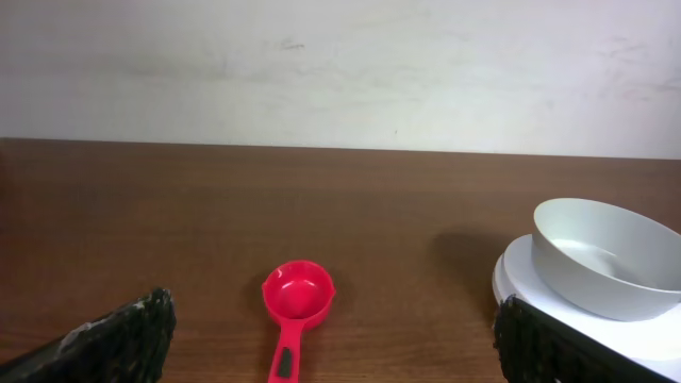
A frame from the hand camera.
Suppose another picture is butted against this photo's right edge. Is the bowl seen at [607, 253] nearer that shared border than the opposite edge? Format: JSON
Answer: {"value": "yes"}
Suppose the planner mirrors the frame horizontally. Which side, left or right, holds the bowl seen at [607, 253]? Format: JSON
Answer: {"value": "left"}
